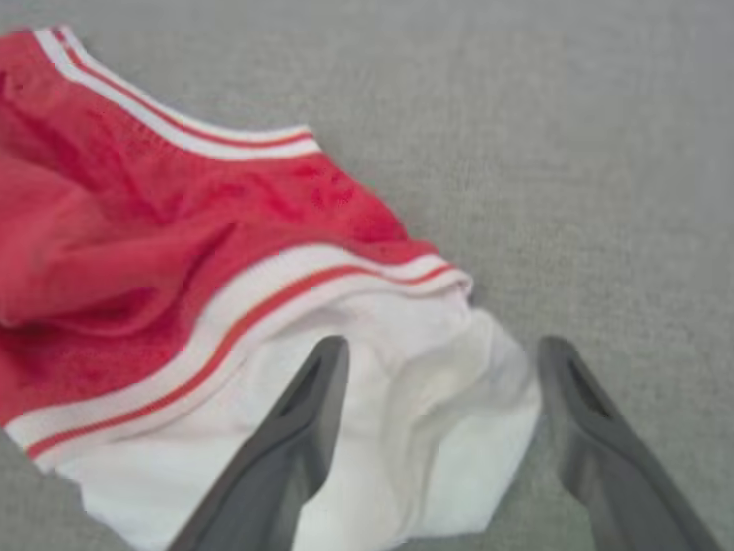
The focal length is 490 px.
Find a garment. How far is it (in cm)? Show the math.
Location: (125, 250)
Edges: (15, 442), (234, 130)
Span in the image = √((234 - 15)² + (442 - 130)²) = 381 px
Physical span ≈ 13.1 cm
Depth = focal length × physical span / span in the image = 490 × 13.1 / 381 = 16.8 cm
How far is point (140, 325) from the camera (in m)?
0.158
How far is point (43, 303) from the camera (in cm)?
14.8
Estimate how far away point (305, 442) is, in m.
0.083
